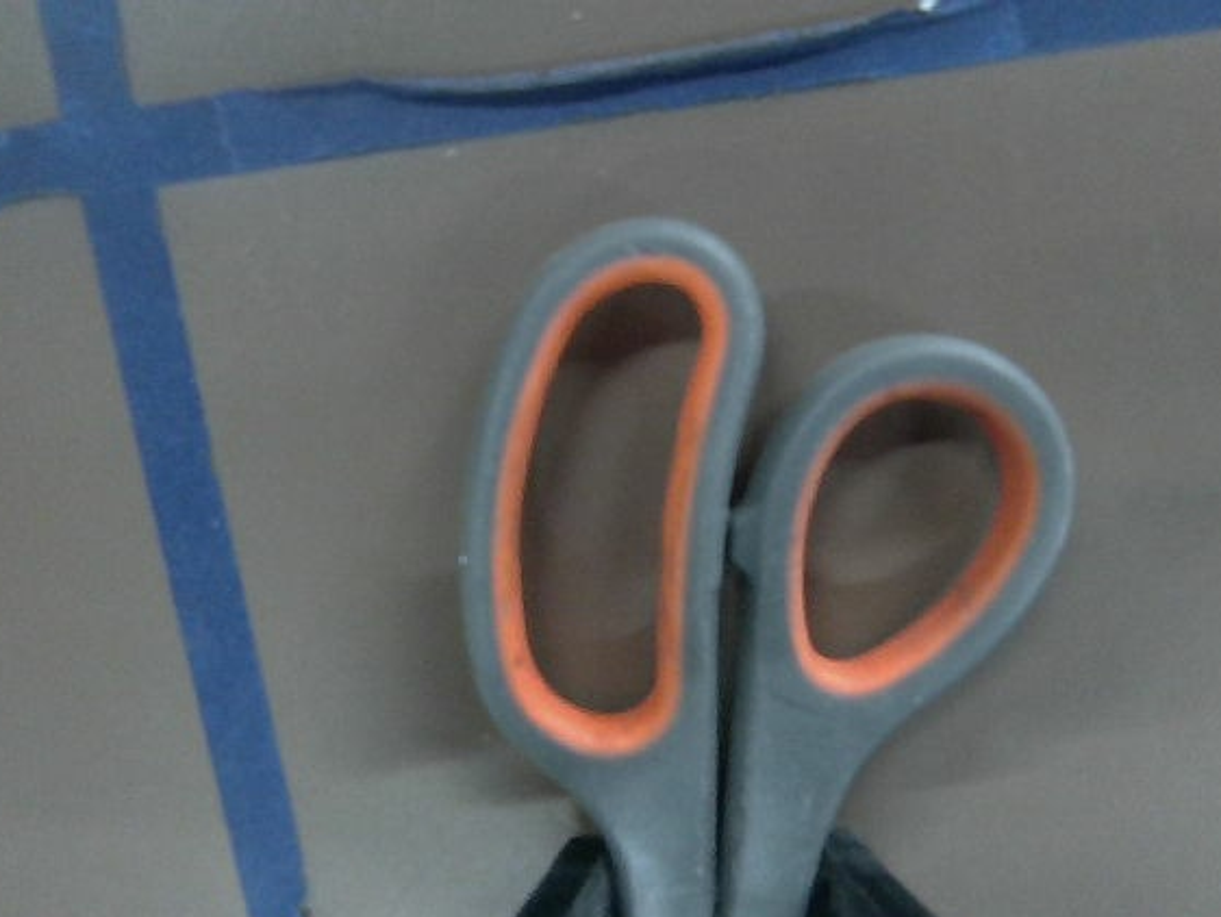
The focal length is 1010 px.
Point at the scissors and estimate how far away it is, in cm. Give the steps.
Pixel: (718, 859)
Endpoints: (469, 477), (888, 734)
Apparent span = √((888 − 469)² + (734 − 477)²) = 492 px
True span ≈ 6.7 cm
Distance from the camera = focal length × true span / apparent span = 1010 × 6.7 / 492 = 13.8 cm
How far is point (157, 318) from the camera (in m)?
0.14
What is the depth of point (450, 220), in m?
0.13
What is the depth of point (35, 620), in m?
0.14
